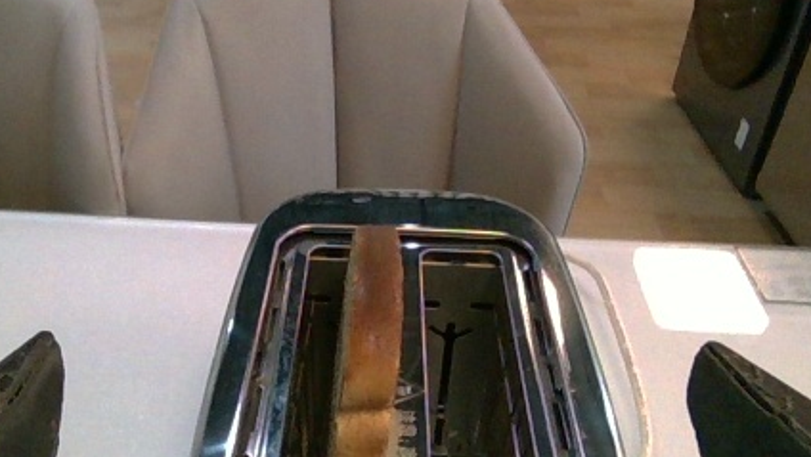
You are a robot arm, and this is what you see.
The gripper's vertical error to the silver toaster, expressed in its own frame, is 0.142 metres down.
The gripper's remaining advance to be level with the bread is 0.124 metres.
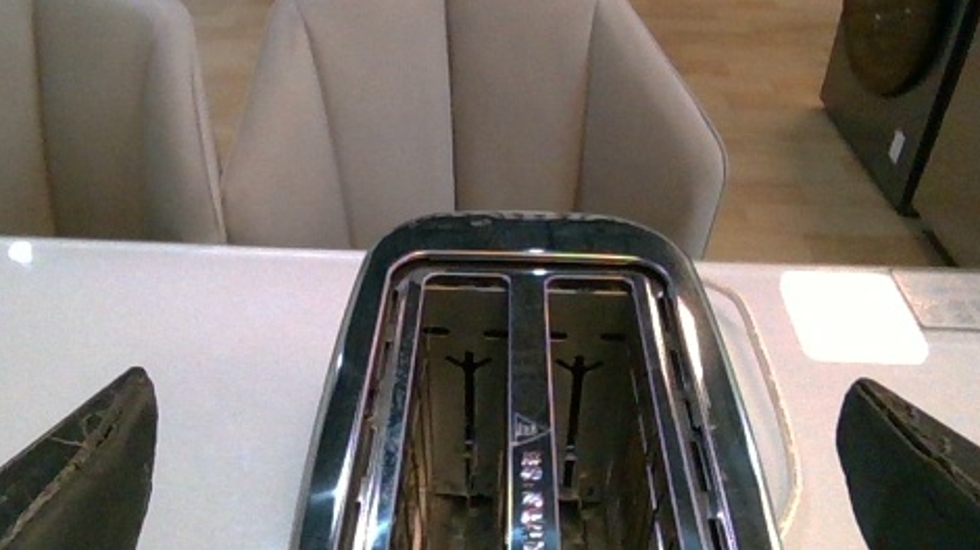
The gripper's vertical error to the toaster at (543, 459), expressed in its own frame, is 0.141 metres down.
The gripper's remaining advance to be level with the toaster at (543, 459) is 0.126 metres.
